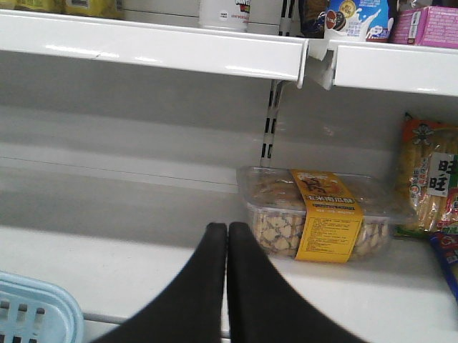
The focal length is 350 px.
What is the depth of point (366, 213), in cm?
46.4
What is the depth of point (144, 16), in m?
0.596
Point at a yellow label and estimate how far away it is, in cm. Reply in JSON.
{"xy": [334, 214], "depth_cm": 45.4}
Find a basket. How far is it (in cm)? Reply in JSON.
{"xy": [27, 317], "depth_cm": 33.3}
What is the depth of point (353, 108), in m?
0.618
